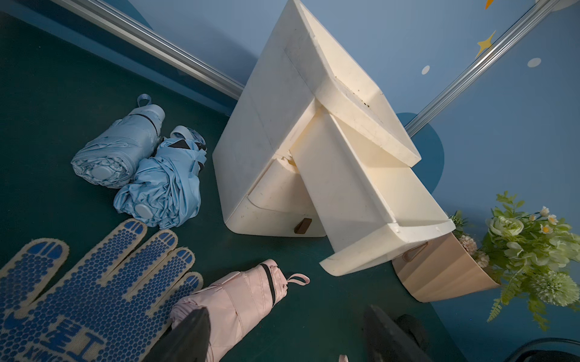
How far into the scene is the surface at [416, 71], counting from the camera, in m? 0.622 m
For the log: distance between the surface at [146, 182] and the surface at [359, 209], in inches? 9.0 in
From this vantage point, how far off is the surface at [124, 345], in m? 0.181 m
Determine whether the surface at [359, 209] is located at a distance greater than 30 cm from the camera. no
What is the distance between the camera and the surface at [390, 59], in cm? 57.1 cm
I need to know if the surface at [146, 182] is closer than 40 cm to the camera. yes
